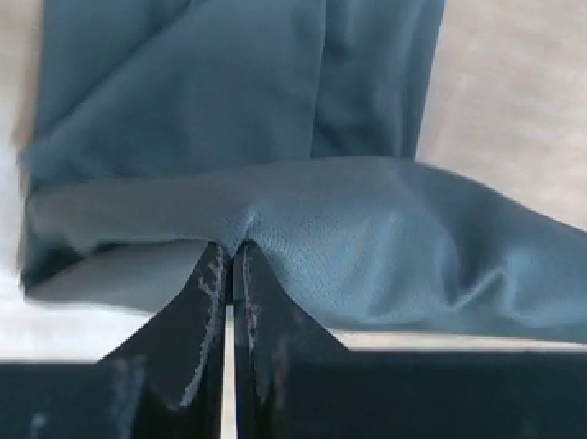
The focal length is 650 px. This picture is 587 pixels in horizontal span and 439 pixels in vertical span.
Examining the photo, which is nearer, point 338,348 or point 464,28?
point 338,348

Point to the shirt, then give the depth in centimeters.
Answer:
[217, 56], 29.8 centimeters

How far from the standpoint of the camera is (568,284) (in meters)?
0.25

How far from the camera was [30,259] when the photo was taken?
27.8 cm

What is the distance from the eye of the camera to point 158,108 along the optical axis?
0.29 m

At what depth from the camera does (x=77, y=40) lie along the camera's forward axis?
264 millimetres

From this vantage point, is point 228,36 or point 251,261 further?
point 228,36

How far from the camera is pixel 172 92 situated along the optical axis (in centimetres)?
29.2

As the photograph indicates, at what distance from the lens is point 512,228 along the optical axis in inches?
9.54

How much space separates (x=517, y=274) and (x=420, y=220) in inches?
2.16

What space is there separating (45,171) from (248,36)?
11.3 centimetres

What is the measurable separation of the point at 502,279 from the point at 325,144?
0.432 feet

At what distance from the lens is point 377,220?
0.20 m

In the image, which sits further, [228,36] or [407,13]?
[407,13]

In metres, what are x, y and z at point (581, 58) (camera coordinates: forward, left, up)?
(0.439, -0.194, 0.109)

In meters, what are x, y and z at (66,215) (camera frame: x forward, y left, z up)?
(0.245, 0.088, 0.002)

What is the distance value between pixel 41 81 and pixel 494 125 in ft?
0.93

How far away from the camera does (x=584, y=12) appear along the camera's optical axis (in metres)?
0.42
